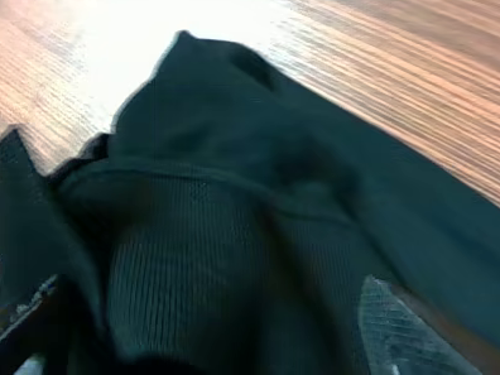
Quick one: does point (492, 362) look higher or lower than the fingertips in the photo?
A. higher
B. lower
B.
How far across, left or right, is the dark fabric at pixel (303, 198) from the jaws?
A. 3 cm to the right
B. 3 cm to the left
A.
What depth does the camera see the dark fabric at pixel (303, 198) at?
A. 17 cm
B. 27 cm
A.
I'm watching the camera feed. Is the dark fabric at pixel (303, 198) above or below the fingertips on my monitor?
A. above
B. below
A.
